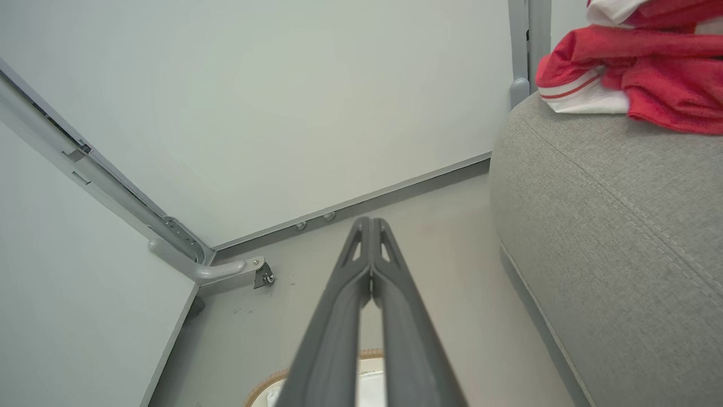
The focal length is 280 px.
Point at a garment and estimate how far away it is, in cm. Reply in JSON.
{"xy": [611, 65], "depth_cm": 24.5}
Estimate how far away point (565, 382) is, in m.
0.386
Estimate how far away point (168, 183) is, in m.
0.714
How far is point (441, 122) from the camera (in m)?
0.639
